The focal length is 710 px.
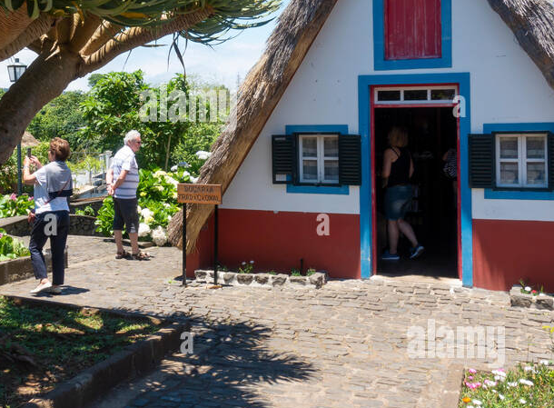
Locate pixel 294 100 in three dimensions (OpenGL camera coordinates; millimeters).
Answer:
(247, 1532, -10443)

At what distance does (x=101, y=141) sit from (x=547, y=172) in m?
10.8

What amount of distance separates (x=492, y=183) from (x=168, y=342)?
5031 mm

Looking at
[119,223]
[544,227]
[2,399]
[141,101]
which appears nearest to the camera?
[2,399]

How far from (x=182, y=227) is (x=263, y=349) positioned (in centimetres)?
335

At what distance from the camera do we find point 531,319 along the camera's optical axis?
8.75 metres

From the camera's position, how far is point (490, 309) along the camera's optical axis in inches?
359

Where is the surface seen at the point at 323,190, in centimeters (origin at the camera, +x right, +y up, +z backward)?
(65, 21, -1042)

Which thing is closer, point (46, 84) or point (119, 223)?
point (46, 84)

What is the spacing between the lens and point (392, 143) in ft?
37.4

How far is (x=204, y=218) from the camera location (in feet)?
33.5

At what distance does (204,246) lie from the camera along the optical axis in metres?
10.8

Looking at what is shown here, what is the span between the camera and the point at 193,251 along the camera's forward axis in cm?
1061

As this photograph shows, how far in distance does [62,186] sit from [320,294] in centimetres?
371

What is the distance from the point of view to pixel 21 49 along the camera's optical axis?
525 centimetres

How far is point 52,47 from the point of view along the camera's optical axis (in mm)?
6314

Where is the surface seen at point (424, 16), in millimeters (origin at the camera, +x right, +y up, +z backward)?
(2026, 2607, -9971)

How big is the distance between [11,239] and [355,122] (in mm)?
5541

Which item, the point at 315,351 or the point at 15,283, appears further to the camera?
the point at 15,283

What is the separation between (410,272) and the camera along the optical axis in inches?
437

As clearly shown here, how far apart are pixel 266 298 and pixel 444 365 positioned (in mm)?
3085

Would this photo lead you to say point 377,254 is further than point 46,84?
Yes

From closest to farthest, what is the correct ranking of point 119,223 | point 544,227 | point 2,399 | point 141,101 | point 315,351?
point 2,399, point 315,351, point 544,227, point 119,223, point 141,101
